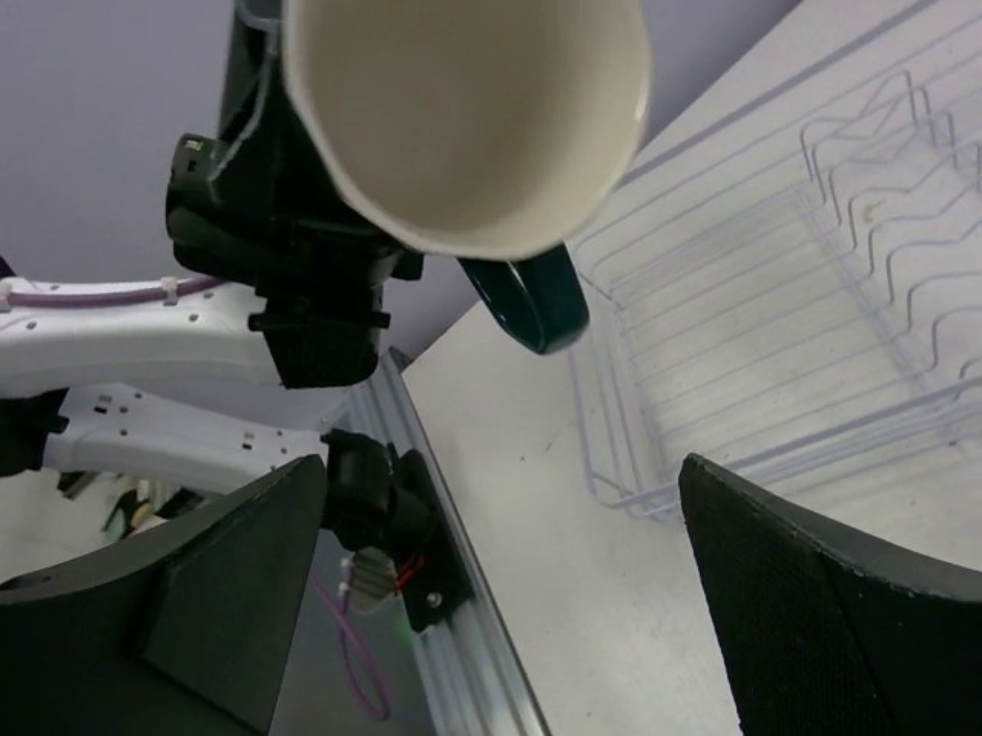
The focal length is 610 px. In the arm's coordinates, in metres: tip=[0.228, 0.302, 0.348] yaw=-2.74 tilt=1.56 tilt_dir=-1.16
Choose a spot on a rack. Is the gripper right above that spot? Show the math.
Rack: pixel (767, 353)
Spot straight below the gripper: (816, 690)
Offset right in the picture ≈ 0.039 m (measured parallel to the ground, though from here the point appears left of the landing spot)
Offset up in the picture ≈ 0.248 m
Picture right, in the arm's axes = (cos(yaw), sin(yaw)) = (cos(-2.74), sin(-2.74)) = (-0.920, -0.391)
Picture up, in the arm's axes = (-sin(yaw), cos(yaw)) = (0.391, -0.920)
Move = offset right × picture right + offset up × picture up = 0.039 × (-0.920, -0.391) + 0.248 × (0.391, -0.920) = (0.061, -0.243) m
Goal = tip + move = (0.228, 0.302) + (0.061, -0.243) = (0.289, 0.059) m
Length of the move = √(0.061² + (-0.243)²) = 0.251 m
Lined up (within 0.02 m)? 0.251 ≥ 0.02, so no
